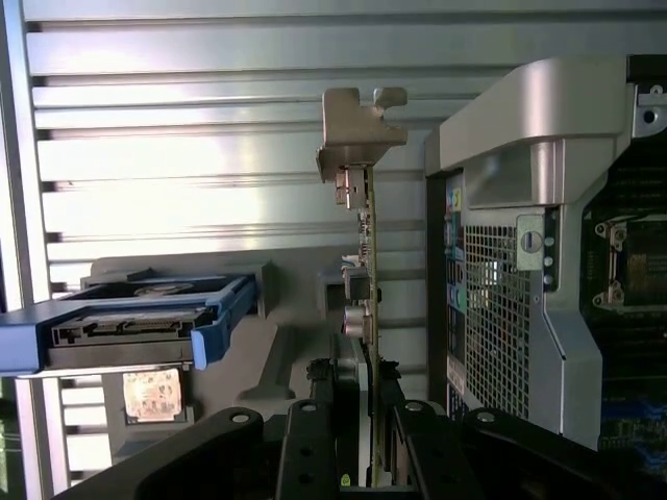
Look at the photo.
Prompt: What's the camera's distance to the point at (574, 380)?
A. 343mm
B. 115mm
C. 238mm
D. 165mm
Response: D.

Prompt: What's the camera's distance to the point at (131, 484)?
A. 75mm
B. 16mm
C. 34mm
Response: A.

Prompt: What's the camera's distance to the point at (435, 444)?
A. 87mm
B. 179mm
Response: A.

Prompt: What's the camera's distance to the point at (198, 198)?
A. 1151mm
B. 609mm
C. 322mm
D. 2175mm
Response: C.

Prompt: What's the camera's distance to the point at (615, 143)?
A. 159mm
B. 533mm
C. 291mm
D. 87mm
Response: A.

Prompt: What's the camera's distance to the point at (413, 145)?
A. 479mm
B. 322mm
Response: B.

